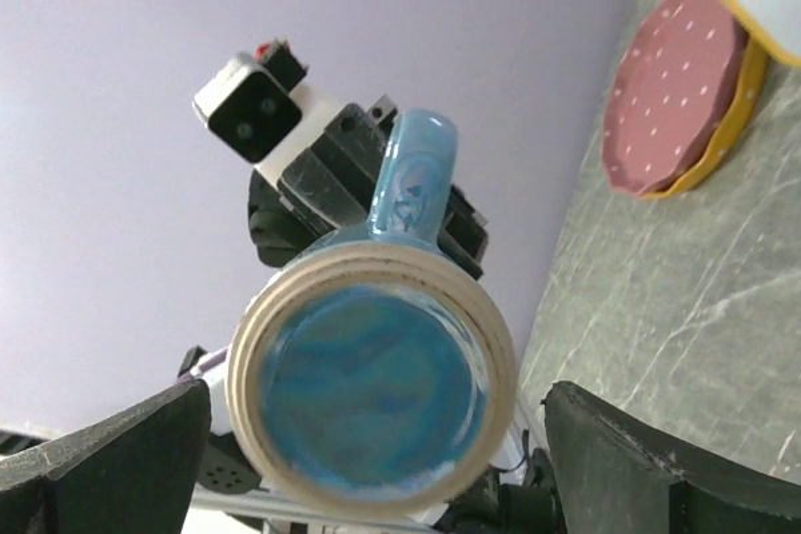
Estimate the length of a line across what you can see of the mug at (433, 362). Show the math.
Actual size: about 7.2 cm
Edge pixels: (300, 255), (509, 422)
Apparent size = sqrt((509 - 300)^2 + (422 - 255)^2) = 268 px
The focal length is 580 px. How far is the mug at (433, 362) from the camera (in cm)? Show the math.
Distance from the camera = focal length * actual size / apparent size = 580 * 7.2 / 268 = 15.6 cm
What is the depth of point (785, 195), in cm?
40.9
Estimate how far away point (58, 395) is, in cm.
95.2
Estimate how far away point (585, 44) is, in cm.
76.2
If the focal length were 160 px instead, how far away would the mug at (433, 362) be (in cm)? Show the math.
Distance from the camera = focal length * actual size / apparent size = 160 * 7.2 / 268 = 4.3 cm
